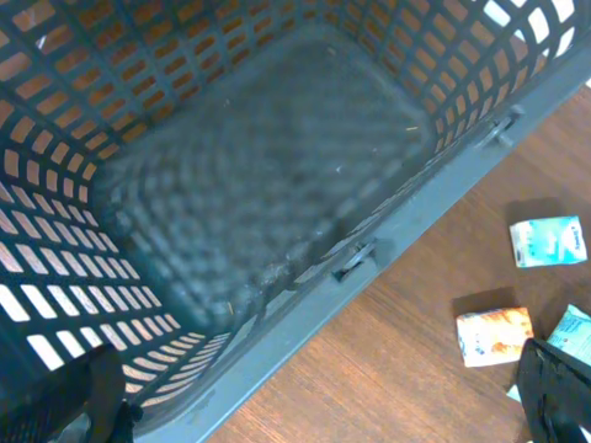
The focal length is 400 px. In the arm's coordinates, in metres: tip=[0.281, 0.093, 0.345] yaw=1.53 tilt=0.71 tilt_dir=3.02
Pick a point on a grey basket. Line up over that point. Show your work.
Grey basket: pixel (201, 154)
Spot straight below the gripper: (309, 346)
Error right in the picture ~ -0.107 m
Error up in the picture ~ 0.180 m
Picture right, in the arm's axes = (cos(yaw), sin(yaw)) = (cos(1.53), sin(1.53)) = (0.041, 0.999)
Picture up, in the arm's axes = (-sin(yaw), cos(yaw)) = (-0.999, 0.041)
Move = error right * picture right + error up * picture up = -0.107 * (0.041, 0.999) + 0.180 * (-0.999, 0.041) = (-0.184, -0.100) m
Target = tip + move = (0.281, 0.093) + (-0.184, -0.100) = (0.097, -0.007) m
Length of the move = sqrt((-0.184)**2 + (-0.100)**2) = 0.209 m
Lined up to begin with (within 0.02 m)? 0.209 >= 0.02, so no
